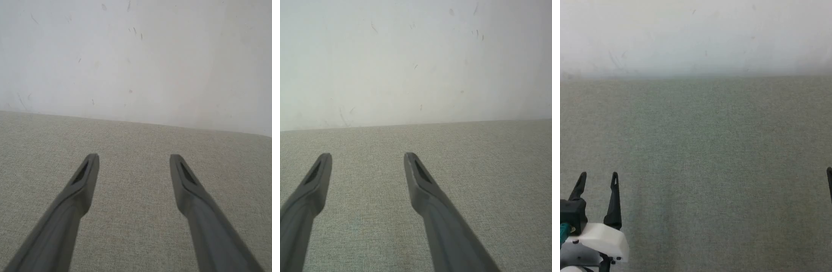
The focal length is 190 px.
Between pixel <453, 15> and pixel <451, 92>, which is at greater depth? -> The farther one is pixel <451, 92>.
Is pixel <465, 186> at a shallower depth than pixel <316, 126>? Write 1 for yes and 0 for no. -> 1
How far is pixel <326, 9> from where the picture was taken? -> Pixel <326, 9> sits about 41.2 centimetres away.
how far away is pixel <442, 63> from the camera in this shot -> Somewhere near 55.2 centimetres.
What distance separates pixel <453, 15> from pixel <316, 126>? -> 50.9 centimetres or so.
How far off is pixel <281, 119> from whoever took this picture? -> About 53.0 centimetres from the camera.
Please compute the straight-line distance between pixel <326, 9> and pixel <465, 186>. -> Looks like 49.5 centimetres.
